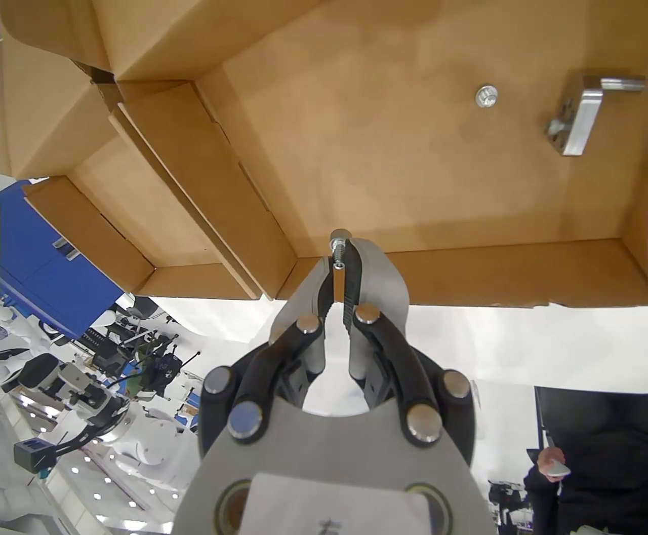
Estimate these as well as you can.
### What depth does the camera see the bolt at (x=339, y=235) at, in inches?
5.1 in

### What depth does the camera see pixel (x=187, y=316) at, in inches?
22.8 in

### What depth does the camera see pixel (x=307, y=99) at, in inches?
6.9 in

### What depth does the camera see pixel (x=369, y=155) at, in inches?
7.5 in

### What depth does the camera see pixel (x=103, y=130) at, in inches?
9.3 in

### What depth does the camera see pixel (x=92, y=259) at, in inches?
14.3 in

